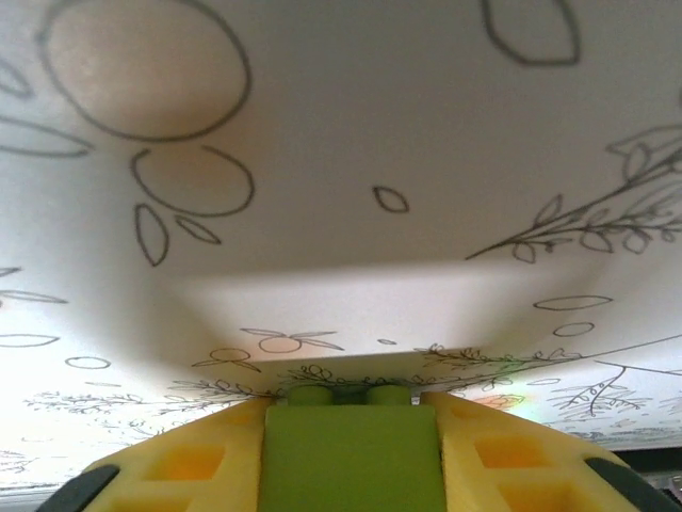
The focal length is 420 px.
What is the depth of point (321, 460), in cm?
7.1
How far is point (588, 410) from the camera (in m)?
0.121
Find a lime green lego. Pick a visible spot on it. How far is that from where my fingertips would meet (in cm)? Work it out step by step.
Where the fingertips would meet: pixel (349, 414), depth: about 9.3 cm
Lime green lego: pixel (339, 458), depth: about 7.1 cm
Forward = object depth - fingertip depth = 7.1 - 9.3 = -2.2 cm
Right of the fingertips: about -0.2 cm
Down from the fingertips: about -0.1 cm
Distance = sqrt(forward^2 + right^2 + down^2) = sqrt((-2.2)^2 + (-0.2)^2 + (-0.1)^2) = 2.2 cm
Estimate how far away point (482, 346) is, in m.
0.071
